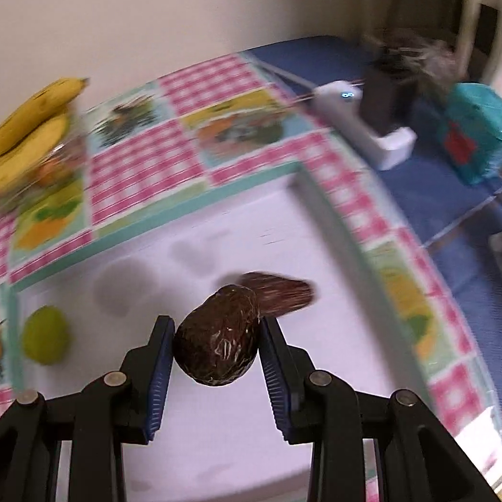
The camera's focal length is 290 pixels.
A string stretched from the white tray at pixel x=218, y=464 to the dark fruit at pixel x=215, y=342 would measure 13.0 centimetres.
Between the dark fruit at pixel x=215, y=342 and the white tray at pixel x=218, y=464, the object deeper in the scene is the white tray.
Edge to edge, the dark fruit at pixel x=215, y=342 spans 3.8 centimetres.
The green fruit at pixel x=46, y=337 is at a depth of 19.4 centimetres.
